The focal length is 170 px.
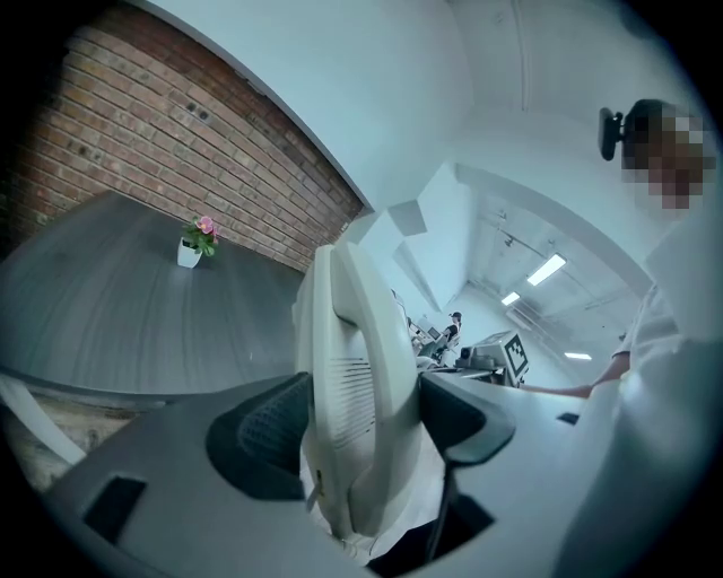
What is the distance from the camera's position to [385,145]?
32.94 inches

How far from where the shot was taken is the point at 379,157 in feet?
2.86

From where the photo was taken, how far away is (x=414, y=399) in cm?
7.6

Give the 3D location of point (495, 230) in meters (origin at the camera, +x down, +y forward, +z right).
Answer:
(-1.076, 2.499, 2.390)

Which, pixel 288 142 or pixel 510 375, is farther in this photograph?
pixel 288 142

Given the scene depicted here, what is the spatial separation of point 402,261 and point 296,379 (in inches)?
83.85

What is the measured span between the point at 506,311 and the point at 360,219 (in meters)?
5.61

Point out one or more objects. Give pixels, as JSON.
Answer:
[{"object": "brick wall", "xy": [170, 148]}]

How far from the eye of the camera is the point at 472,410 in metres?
0.05

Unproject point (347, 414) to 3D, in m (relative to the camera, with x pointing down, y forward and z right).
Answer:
(0.070, 0.084, -0.008)

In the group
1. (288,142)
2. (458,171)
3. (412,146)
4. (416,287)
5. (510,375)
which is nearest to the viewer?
(510,375)

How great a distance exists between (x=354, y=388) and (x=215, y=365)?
33.2 centimetres

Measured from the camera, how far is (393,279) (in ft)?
7.20

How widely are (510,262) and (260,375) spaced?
4.34 metres

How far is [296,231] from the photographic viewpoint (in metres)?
0.99

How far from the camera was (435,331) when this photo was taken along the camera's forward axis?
3422mm

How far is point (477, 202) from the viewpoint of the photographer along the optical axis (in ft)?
7.37

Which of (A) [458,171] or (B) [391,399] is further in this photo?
(A) [458,171]
